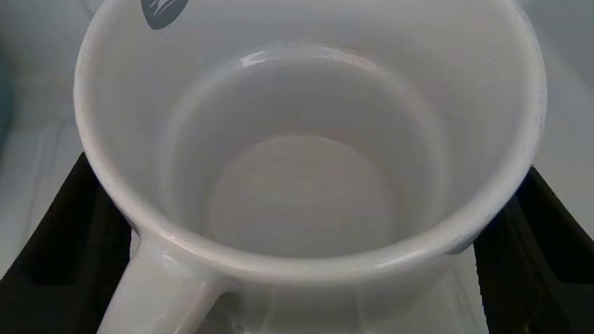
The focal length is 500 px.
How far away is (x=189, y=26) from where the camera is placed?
4.17 inches

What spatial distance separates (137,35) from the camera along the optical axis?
0.095m

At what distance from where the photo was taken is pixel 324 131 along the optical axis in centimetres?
12.9

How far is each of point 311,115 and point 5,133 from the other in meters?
0.277

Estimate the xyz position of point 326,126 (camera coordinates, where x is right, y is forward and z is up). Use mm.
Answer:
(7, 128, 10)

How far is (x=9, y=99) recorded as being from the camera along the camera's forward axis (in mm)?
337

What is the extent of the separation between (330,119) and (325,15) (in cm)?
2.7

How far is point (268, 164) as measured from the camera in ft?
0.414

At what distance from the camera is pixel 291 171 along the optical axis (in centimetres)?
12.5

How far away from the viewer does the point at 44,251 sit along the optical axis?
0.252 feet

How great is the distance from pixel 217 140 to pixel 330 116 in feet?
0.094

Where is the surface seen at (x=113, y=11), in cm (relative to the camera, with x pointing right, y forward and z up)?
(-3.3, 8.7, 2.8)

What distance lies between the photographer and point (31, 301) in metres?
0.069

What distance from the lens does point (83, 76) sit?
0.078 m

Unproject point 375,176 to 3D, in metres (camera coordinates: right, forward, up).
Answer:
(0.019, 0.125, -0.002)
